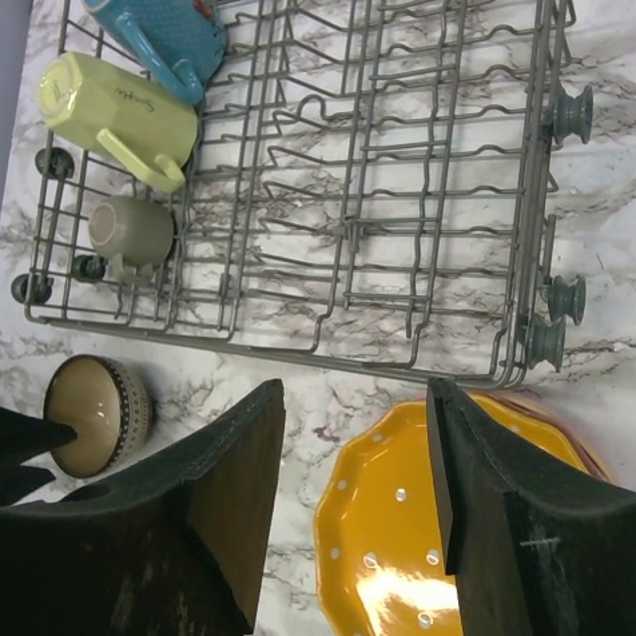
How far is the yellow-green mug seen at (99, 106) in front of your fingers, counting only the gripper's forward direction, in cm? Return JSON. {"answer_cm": 33}
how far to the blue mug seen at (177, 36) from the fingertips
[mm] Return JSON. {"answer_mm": 439}
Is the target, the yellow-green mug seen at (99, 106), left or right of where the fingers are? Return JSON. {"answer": "left"}
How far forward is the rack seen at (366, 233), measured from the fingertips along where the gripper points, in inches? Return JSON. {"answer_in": 10}
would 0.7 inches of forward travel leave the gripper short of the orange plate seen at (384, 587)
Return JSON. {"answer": false}
